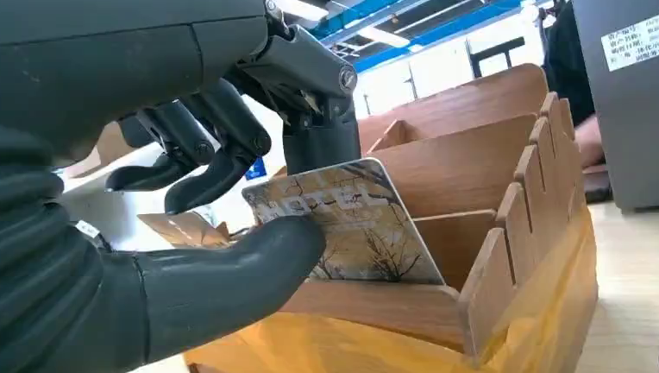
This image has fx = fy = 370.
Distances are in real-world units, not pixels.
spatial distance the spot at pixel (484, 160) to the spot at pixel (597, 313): 10 cm.
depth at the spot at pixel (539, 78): 21 cm.
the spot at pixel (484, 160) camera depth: 21 cm.
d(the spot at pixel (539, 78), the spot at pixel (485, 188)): 7 cm.
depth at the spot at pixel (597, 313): 19 cm.
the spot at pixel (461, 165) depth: 21 cm.
